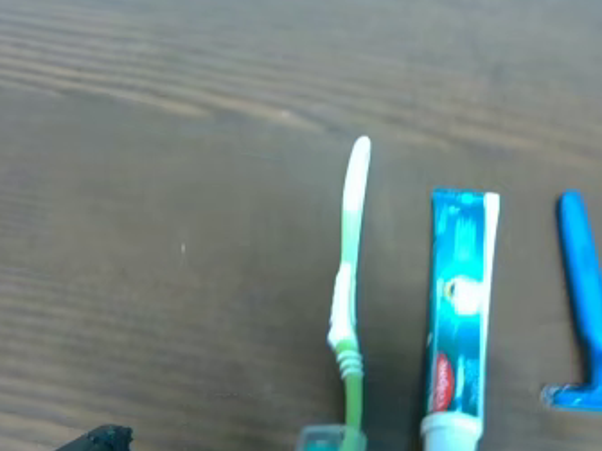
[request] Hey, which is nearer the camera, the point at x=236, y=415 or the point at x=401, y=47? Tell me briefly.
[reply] It looks like the point at x=236, y=415 is nearer.
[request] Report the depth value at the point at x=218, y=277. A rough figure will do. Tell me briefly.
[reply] Maybe 26 centimetres.
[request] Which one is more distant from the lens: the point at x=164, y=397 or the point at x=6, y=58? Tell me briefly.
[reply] The point at x=6, y=58.
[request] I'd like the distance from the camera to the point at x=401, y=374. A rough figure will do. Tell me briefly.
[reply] It's 23 centimetres away.
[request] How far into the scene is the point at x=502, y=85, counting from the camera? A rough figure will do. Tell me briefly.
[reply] Roughly 34 centimetres.
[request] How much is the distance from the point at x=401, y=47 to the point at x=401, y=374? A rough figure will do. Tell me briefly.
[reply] The distance is about 22 centimetres.
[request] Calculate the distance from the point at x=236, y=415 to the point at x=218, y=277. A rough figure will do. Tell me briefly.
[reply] 6 centimetres or so.
